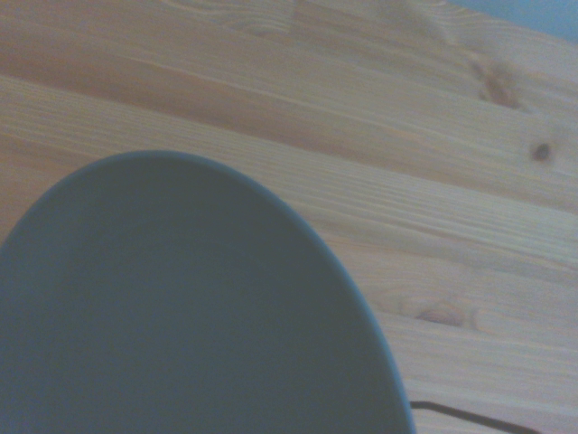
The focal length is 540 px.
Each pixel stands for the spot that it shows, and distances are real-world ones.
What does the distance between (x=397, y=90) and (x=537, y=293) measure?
7.27 inches

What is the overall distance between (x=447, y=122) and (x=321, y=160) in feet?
0.373

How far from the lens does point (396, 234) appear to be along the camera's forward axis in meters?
0.389

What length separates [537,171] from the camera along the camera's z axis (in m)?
0.440

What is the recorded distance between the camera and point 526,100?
0.459 metres

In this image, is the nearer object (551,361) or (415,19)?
(551,361)

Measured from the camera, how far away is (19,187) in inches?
12.97

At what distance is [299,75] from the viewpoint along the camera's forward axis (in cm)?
40.9

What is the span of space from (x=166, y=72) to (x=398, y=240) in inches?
7.88

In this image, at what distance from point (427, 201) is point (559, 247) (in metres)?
0.112

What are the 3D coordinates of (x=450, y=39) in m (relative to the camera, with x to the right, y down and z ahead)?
(0.136, -0.153, 0.458)

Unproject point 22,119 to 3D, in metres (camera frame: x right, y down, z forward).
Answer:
(-0.165, -0.065, 0.343)

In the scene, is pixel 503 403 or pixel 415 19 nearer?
pixel 503 403

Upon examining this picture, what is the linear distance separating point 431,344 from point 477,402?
4.7cm

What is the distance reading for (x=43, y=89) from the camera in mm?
353

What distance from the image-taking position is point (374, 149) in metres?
0.406

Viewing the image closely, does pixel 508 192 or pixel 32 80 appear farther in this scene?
pixel 508 192

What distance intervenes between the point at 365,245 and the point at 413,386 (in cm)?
9.7

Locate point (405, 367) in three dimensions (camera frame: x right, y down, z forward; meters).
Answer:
(0.077, 0.094, 0.359)

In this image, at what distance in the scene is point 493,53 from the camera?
0.466 meters

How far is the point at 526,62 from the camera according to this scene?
0.472 meters
